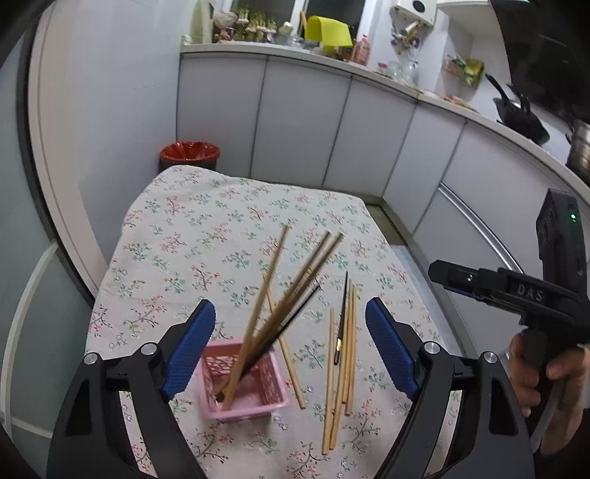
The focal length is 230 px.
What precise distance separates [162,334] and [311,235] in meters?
0.361

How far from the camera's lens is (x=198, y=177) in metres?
0.554

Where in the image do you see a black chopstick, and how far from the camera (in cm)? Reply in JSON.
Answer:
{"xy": [342, 322], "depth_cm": 34.7}

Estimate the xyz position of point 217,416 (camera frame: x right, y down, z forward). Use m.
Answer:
(-0.060, 0.142, 0.140)

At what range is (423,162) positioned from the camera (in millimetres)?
930

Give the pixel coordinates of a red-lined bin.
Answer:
[189,155]

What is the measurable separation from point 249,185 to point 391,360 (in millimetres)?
582

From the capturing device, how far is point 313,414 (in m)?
0.231

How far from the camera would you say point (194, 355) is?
86 millimetres

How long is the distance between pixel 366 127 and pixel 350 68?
1.073 ft

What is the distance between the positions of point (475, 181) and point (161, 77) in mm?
1263

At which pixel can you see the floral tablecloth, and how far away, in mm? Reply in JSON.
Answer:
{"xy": [198, 228], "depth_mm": 448}

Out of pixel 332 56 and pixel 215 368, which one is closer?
pixel 215 368

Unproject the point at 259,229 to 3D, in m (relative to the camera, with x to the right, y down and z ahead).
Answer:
(-0.068, -0.031, 0.487)

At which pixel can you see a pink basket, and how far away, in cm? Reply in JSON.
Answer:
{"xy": [254, 394], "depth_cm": 24.0}

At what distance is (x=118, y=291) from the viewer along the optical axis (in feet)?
0.962

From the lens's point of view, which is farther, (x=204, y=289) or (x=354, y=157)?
(x=354, y=157)

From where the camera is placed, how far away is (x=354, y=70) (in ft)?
2.613

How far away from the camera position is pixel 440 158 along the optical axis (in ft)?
2.678

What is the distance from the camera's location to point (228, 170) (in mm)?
1096

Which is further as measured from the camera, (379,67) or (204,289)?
(379,67)
